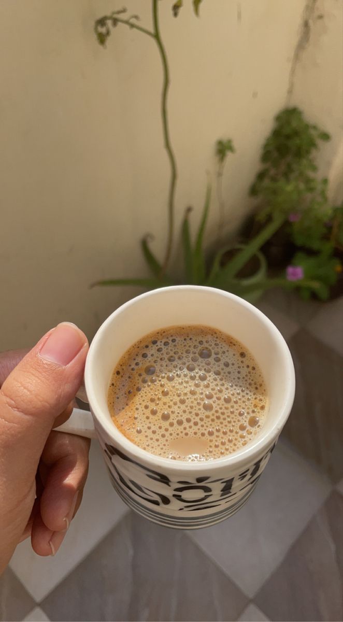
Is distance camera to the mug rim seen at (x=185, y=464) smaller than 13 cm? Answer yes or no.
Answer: No
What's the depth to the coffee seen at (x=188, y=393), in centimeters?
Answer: Its depth is about 27.4 cm.
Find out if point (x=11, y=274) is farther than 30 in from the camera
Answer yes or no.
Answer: No
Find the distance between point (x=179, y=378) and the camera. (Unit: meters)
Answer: Around 0.279 m.
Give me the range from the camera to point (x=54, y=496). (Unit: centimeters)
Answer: Close to 31.1 cm.
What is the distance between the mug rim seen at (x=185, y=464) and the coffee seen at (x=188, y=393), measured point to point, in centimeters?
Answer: Looks like 5.4 cm.
